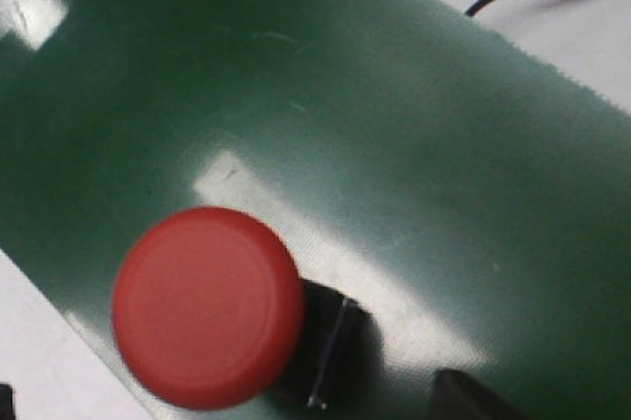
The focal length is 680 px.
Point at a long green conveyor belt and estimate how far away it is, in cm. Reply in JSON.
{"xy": [92, 79], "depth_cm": 23.6}
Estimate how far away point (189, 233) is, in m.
0.134
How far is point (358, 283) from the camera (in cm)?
19.2
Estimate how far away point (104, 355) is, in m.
0.214
